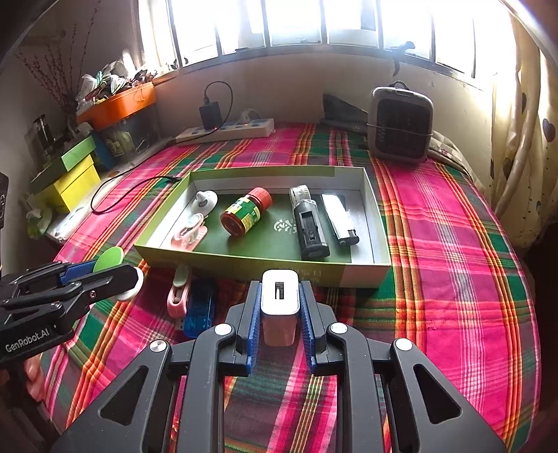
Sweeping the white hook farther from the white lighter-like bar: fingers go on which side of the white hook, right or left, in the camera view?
Right
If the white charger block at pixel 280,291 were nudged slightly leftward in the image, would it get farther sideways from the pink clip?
No
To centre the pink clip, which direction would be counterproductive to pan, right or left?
Right
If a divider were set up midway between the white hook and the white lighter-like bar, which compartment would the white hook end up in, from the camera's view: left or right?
Left
